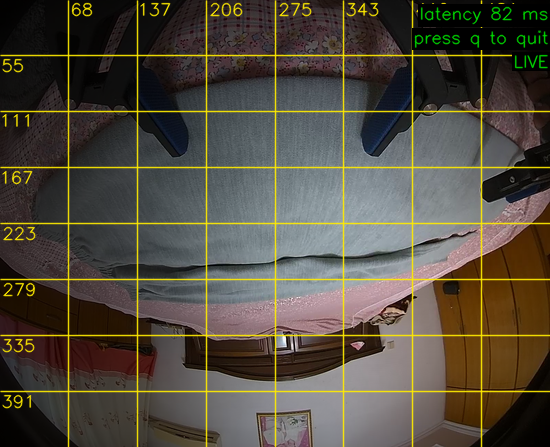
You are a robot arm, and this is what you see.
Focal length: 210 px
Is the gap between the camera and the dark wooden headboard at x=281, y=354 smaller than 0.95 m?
no
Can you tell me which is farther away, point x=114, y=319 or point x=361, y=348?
point x=361, y=348
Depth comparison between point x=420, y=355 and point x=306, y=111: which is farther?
point x=420, y=355
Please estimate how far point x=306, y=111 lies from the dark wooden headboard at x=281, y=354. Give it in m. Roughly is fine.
2.7
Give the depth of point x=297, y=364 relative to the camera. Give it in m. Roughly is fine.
2.1
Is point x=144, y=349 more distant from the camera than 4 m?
no
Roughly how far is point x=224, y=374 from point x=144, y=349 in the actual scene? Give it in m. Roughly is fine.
1.1
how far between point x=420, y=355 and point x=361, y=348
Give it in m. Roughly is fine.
1.0
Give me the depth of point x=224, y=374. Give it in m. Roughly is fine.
2.0
